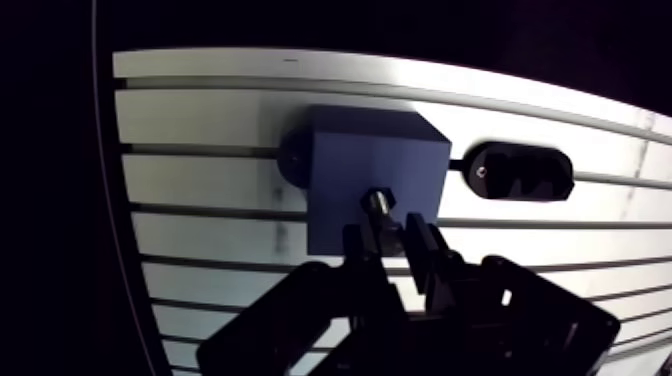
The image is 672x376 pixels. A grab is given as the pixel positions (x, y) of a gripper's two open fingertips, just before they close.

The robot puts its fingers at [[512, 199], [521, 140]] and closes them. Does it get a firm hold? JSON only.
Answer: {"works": true}

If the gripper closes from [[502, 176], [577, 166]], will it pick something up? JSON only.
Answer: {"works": false, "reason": "finger_hits_object"}

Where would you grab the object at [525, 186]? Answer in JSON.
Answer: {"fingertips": [[525, 202], [527, 137]]}

